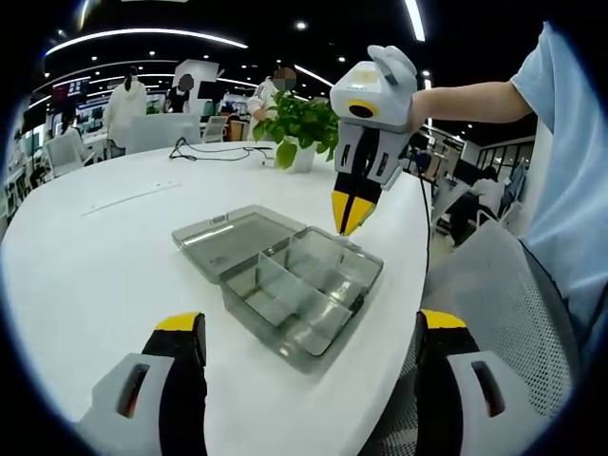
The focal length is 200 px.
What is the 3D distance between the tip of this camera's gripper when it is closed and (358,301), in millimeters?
80

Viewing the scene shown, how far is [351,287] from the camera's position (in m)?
0.255

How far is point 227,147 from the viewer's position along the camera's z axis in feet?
3.037

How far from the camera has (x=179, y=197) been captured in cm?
37.2

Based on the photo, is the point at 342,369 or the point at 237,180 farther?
the point at 237,180

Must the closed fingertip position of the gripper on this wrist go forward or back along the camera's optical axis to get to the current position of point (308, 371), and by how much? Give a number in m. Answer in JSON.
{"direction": "forward", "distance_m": 0.030}

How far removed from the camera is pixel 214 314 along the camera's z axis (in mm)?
176

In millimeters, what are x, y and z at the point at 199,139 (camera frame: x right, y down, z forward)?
(-649, -520, 977)

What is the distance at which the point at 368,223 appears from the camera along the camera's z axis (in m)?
0.453

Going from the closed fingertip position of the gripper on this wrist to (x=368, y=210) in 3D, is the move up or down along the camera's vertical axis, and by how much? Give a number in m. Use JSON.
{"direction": "up", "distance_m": 0.076}

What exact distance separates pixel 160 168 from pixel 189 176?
0.164 m

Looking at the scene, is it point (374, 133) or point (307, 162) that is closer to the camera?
point (374, 133)

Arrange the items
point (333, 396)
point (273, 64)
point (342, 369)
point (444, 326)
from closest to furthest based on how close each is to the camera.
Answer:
point (444, 326), point (333, 396), point (342, 369), point (273, 64)

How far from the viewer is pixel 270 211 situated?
328 millimetres

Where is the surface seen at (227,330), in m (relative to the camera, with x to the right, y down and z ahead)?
(-0.079, 0.100, 0.165)

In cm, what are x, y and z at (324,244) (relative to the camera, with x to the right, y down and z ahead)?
(2.2, 2.4, 27.7)

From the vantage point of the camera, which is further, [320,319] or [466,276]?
[466,276]

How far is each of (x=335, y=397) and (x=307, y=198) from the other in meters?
0.445

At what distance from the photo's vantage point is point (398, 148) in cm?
17.8

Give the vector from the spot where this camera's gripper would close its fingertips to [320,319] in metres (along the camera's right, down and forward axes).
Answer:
(0.009, 0.042, 0.086)

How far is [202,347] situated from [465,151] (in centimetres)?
619.0

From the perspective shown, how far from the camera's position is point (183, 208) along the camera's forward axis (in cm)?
33.8

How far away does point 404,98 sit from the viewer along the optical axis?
0.440 ft

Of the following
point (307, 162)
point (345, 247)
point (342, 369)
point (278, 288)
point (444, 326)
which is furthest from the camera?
point (307, 162)

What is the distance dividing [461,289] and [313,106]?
65.5 centimetres

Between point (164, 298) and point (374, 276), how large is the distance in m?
0.238

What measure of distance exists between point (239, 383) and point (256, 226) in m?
0.217
